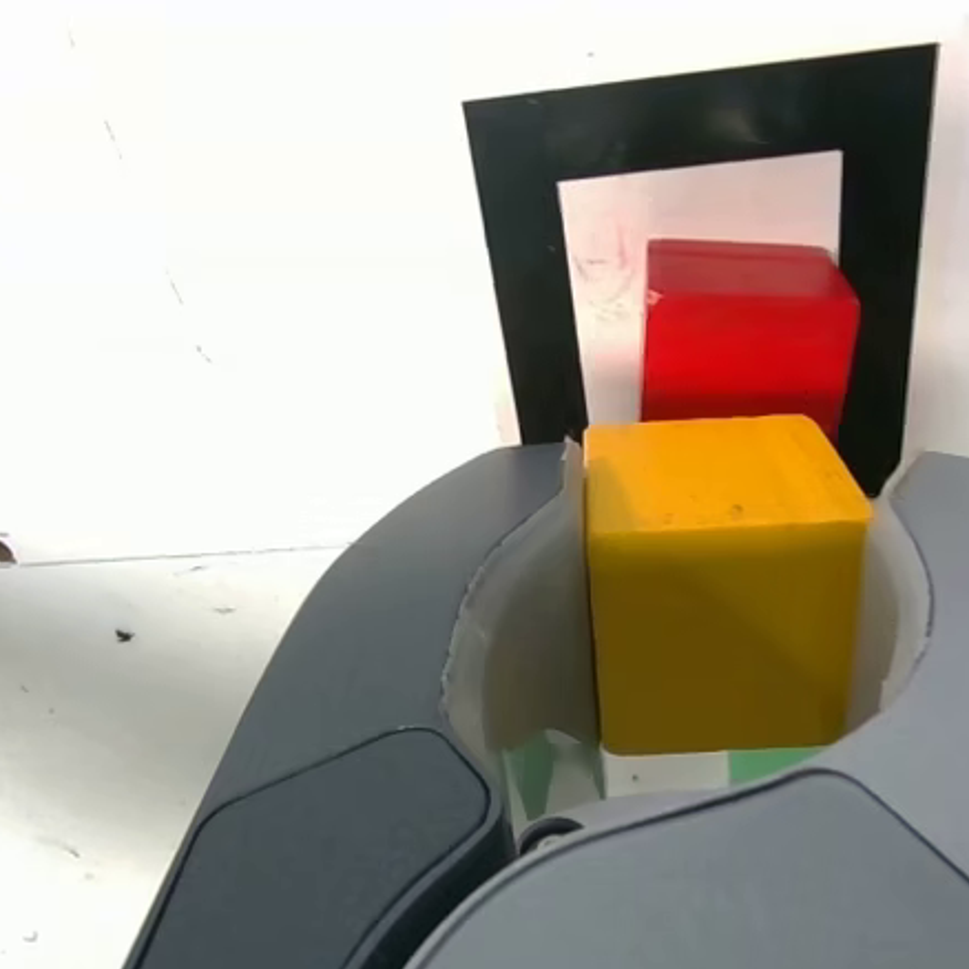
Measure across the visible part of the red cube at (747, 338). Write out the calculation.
Real span ≈ 4.0 cm
Opposite edges: (644, 333), (852, 344)
Apparent span = sqrt((852 - 644)^2 + (344 - 333)^2) = 208 px
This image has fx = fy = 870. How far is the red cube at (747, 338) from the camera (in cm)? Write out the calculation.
Distance = focal length * real span / apparent span = 870 * 4.0 / 208 = 16.7 cm
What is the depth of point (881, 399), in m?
0.214
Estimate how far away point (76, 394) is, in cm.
22.7
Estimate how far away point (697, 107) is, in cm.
18.1
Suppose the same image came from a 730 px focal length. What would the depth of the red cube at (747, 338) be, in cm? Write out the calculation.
Distance = focal length * real span / apparent span = 730 * 4.0 / 208 = 14.0 cm
